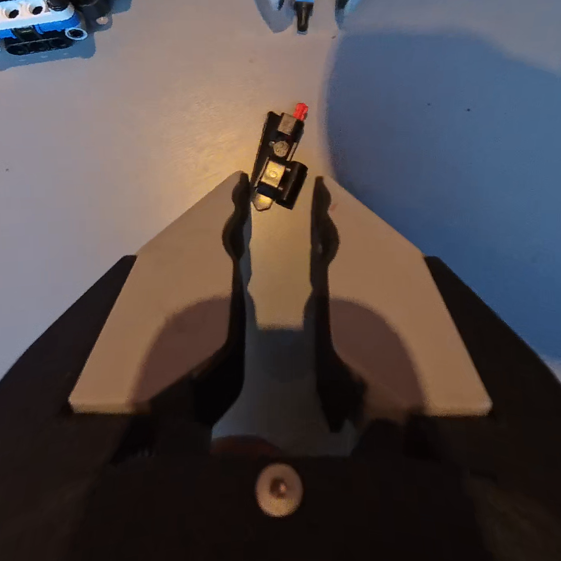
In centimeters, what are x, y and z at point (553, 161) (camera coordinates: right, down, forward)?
(11.5, -5.1, 15.9)

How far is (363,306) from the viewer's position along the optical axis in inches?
3.26

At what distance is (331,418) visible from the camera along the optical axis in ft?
0.503

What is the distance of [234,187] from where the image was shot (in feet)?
0.389

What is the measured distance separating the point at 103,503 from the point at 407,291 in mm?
64

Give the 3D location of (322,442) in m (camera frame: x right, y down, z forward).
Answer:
(0.016, 0.057, 0.156)

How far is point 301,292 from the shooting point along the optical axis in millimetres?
154

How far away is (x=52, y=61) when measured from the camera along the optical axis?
14.4 cm

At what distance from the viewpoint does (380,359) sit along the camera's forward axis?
74mm

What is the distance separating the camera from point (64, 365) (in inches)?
2.88

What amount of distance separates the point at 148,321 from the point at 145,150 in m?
0.093

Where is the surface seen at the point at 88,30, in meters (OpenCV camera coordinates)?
(-0.078, -0.101, 0.144)

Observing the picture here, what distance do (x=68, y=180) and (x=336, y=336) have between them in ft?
0.409

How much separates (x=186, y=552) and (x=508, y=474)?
4.4 cm

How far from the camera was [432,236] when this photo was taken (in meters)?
0.157

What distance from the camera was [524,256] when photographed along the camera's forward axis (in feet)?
0.522
